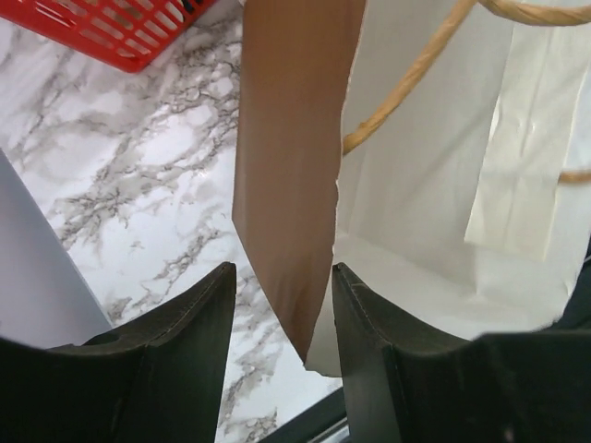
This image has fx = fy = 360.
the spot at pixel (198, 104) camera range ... 436 millimetres
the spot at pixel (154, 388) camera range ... 64 millimetres
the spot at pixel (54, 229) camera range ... 473 millimetres
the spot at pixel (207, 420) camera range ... 100 millimetres
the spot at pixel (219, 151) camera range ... 430 millimetres
